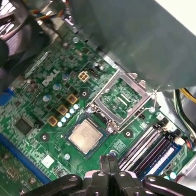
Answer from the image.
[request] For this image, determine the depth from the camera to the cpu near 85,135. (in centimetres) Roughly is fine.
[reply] 21 centimetres
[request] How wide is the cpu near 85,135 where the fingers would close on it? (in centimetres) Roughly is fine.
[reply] 4 centimetres
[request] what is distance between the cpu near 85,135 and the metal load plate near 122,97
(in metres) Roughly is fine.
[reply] 0.07 metres
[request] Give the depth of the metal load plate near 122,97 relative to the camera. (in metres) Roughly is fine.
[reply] 0.22 metres
